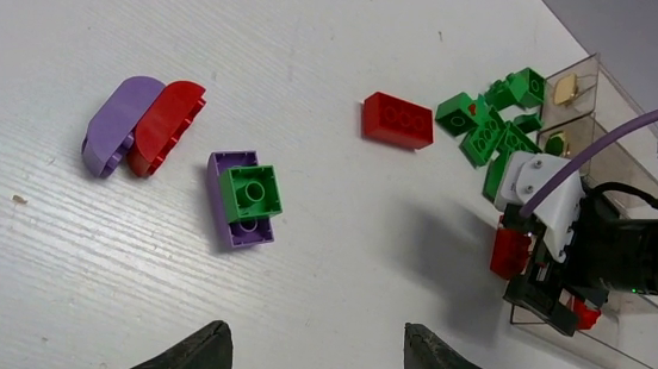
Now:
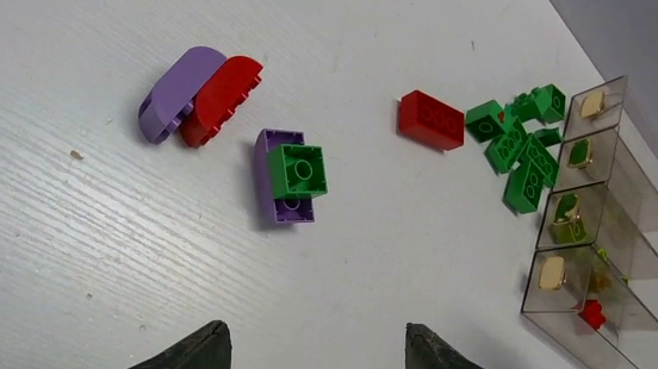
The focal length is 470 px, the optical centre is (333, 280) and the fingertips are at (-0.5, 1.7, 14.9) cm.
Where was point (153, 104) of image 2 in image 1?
[90, 141]
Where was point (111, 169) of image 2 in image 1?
[57, 210]
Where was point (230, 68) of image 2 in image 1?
[170, 95]
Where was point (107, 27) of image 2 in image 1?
[41, 65]
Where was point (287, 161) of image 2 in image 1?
[237, 184]
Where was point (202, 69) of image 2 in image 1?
[139, 100]
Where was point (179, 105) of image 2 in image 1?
[118, 139]
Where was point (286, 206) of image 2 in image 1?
[243, 229]
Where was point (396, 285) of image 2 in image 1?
[372, 293]
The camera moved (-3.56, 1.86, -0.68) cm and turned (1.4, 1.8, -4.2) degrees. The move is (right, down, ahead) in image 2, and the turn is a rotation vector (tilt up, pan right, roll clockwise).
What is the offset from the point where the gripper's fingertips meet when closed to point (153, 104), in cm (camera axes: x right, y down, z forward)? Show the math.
In image 1: (90, 141)
Lens distortion: small
Without the rotation = (90, 141) rotated by (-1.4, -1.8, 4.2) degrees = (83, 133)
Parallax in x = 83 - 153 = -70 px
Pixels from centre = 83 - 333 = -250 px
Depth = (focal length · move right - pixels from centre · move ahead) / parallax = (470 · (-3.56) - (-250) · (-0.68)) / (-70) = (-1673.2 - 170) / (-70) = -1843.2 / (-70) = 26.3 cm
Right of the camera ≈ -10.2 cm
Down from the camera ≈ -10.0 cm
Offset = (right, down, depth) - fingertips = (-10.2, -10.0, 26.3) - (-0.5, 1.7, 14.9) = (-9.7, -11.7, 11.4) cm
Would closing now pinch that exact spot? no
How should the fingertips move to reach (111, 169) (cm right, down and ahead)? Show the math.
In image 1: (57, 210)
Lens distortion: small
Without the rotation = (57, 210) rotated by (-1.4, -1.8, 4.2) degrees = (43, 200)
Parallax in x = 43 - 111 = -68 px
Pixels from centre = 43 - 333 = -290 px
Depth = (focal length · move right - pixels from centre · move ahead) / parallax = (470 · (-3.56) - (-290) · (-0.68)) / (-68) = (-1673.2 - 197.2) / (-68) = -1870.4 / (-68) = 27.5 cm
Right of the camera ≈ -13.1 cm
Down from the camera ≈ -6.6 cm
Offset = (right, down, depth) - fingertips = (-13.1, -6.6, 27.5) - (-0.5, 1.7, 14.9) = (-12.6, -8.3, 12.6) cm
Would closing now pinch that exact spot? no
